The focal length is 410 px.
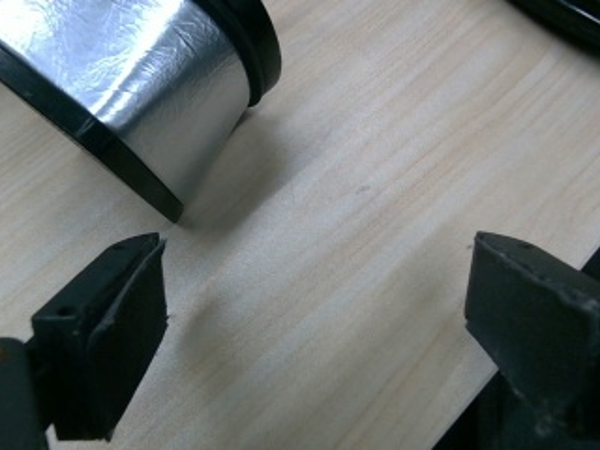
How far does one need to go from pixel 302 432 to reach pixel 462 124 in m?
0.104

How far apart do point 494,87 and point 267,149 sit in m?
0.080

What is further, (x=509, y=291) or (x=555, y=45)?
(x=555, y=45)

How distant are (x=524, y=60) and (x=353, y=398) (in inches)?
4.97

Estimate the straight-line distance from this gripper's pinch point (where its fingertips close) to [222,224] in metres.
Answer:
0.031

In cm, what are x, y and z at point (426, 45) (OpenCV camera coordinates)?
(4.5, -6.4, 14.7)

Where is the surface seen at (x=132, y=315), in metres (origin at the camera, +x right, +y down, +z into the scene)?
(-0.031, 0.017, 0.073)

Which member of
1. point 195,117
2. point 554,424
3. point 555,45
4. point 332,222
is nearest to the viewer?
point 554,424

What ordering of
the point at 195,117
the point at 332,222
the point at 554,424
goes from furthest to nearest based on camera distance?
the point at 332,222 → the point at 195,117 → the point at 554,424

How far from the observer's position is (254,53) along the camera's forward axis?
0.338ft

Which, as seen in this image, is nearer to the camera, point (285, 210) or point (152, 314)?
point (152, 314)

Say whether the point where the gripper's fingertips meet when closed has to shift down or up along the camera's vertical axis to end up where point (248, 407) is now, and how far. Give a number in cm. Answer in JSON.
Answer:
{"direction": "down", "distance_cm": 4.0}

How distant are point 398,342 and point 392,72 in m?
0.091

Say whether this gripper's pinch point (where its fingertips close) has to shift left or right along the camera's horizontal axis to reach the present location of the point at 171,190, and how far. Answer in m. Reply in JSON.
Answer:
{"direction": "left", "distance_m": 0.039}

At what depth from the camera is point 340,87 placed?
141 mm

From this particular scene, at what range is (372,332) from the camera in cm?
11.1

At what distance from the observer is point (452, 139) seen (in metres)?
0.132

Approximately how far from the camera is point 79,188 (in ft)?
0.426

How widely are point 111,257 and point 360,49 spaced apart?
0.376ft

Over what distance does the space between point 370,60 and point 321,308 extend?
8.9 centimetres

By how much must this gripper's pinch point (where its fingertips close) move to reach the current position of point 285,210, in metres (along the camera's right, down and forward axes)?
(-0.009, -0.012, 0.011)

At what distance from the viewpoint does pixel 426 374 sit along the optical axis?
0.349ft

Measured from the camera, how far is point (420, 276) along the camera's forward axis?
0.116 m

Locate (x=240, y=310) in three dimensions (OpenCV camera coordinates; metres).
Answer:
(-0.017, 0.024, 0.114)

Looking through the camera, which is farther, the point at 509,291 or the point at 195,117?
the point at 195,117

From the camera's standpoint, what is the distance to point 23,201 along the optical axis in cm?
12.9

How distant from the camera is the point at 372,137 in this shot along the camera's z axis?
133 millimetres
